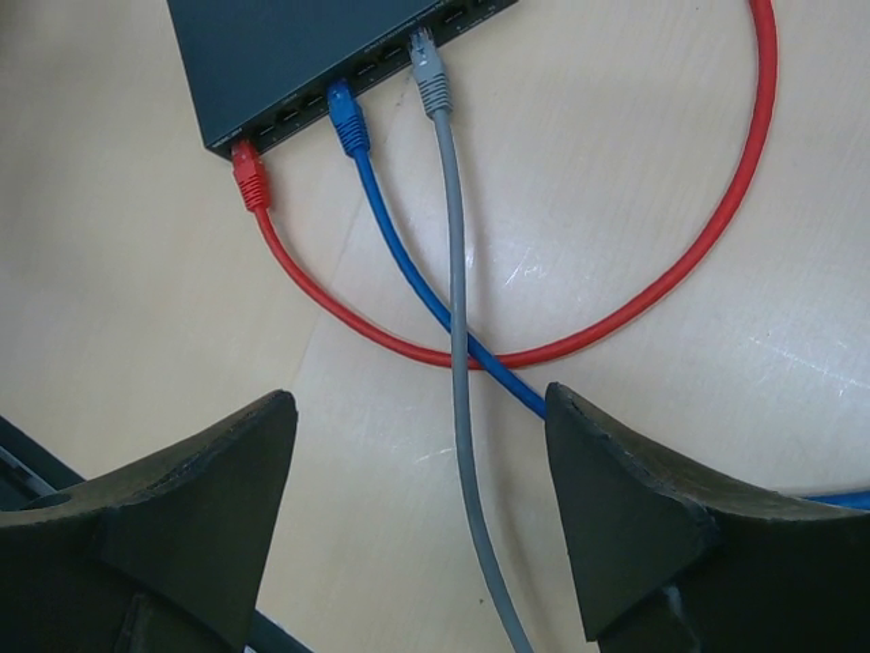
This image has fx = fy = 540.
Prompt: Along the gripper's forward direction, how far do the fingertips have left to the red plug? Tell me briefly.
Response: About 5.7 in along the axis.

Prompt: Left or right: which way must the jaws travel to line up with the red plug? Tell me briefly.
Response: Easy: left.

